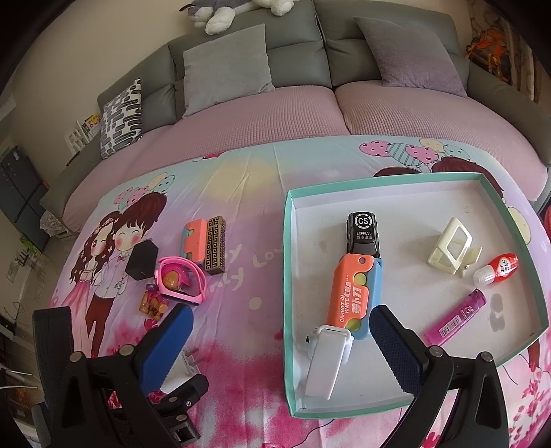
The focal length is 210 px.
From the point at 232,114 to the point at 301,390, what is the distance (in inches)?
27.29

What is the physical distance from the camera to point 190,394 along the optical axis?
4.64 inches

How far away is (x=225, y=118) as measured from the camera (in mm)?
560

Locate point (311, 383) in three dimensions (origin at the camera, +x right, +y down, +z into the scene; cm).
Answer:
(2.1, 9.2, 11.7)

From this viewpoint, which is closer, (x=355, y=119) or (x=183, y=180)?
(x=183, y=180)

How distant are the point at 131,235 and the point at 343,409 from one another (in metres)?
0.411

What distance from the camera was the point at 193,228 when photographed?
0.271 metres

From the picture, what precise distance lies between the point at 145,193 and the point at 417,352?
0.510 meters

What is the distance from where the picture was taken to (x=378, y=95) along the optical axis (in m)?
0.476

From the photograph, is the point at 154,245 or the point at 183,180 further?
the point at 183,180

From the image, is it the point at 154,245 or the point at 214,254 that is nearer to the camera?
the point at 214,254

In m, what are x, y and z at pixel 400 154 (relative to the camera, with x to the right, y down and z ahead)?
(0.196, -0.144, 0.281)

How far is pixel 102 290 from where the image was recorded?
0.889 ft

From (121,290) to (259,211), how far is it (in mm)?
254

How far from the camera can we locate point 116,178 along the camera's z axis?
63.0 cm

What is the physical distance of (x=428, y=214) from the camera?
20.8 cm

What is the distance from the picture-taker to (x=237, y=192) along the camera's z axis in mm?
315

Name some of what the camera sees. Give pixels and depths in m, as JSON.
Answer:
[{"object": "tray", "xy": [288, 276], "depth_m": 0.191}]
